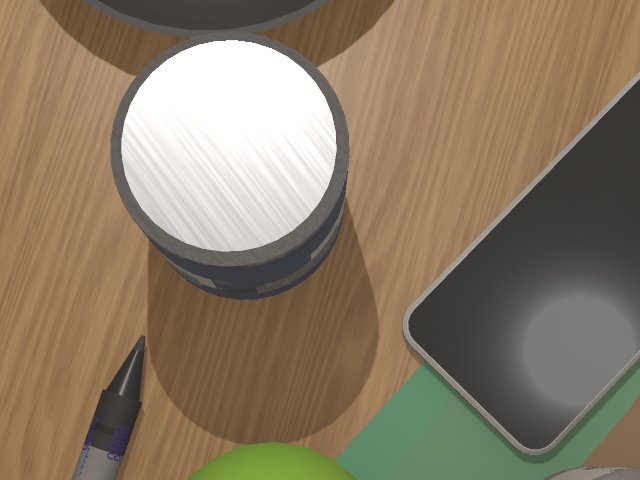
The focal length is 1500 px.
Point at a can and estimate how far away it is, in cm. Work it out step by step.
Pixel: (233, 162)
Edge pixels: (147, 235), (331, 87)
Span in the image = sqrt((331 - 147)^2 + (235 - 87)^2) = 236 px
Physical span: about 7.3 cm
Depth = focal length * physical span / span in the image = 1500 * 7.3 / 236 = 46.4 cm
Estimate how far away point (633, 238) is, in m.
0.558
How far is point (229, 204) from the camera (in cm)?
45.8
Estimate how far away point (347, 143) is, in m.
0.464
